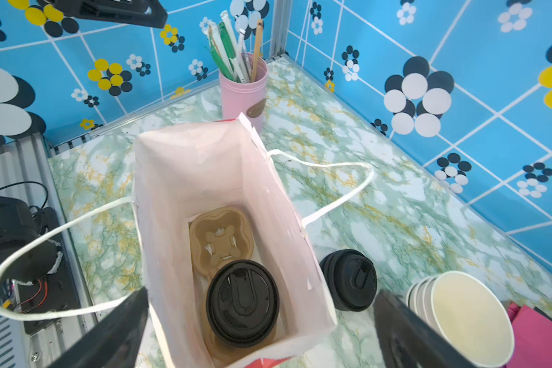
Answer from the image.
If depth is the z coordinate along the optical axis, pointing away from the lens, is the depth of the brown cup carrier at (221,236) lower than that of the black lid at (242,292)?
No.

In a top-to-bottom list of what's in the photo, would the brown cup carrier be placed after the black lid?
No.

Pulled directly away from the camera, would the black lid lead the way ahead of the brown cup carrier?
No.

